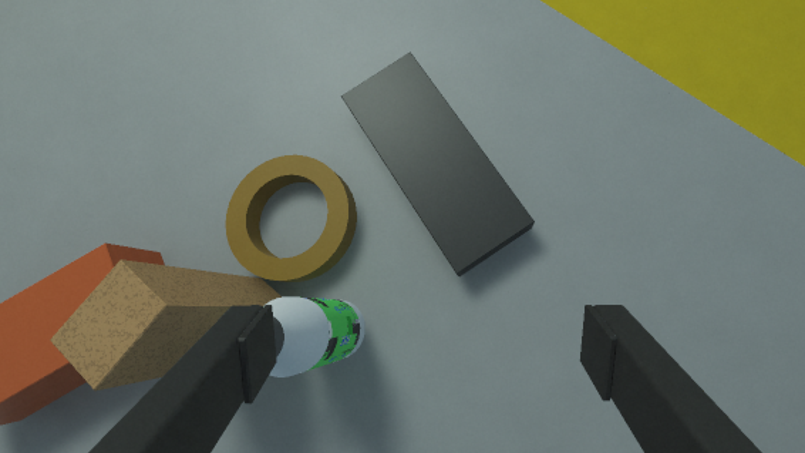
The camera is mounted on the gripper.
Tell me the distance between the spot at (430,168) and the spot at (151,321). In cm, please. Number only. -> 22.3
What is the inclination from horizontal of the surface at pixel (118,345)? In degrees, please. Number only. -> 1
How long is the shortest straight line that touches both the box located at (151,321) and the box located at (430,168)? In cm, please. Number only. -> 13.9
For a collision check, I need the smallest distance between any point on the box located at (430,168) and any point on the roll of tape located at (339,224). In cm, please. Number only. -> 4.1
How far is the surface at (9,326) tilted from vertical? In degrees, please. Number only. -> 90
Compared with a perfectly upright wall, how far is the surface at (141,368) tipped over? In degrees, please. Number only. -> 0
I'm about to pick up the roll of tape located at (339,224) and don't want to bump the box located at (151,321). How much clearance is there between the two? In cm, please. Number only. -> 0.4
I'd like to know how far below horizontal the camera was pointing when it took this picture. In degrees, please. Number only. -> 74
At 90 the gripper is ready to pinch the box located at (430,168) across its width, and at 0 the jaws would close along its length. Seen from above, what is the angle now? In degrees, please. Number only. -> 57
